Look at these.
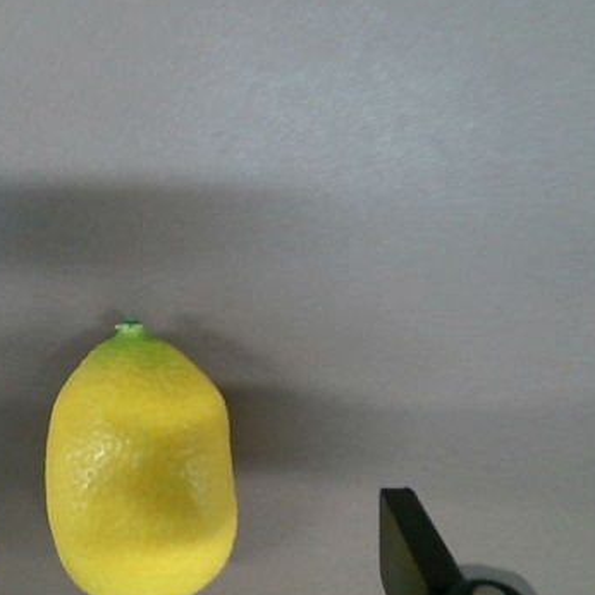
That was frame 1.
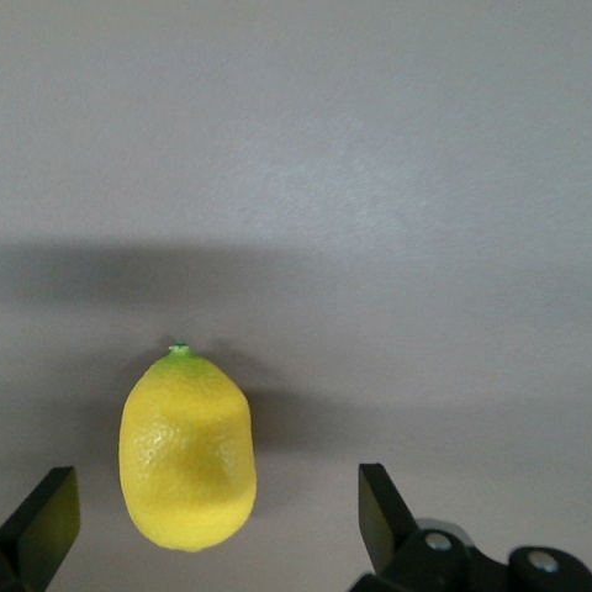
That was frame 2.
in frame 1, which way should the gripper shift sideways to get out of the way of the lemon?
Right.

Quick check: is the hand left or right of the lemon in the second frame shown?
Right.

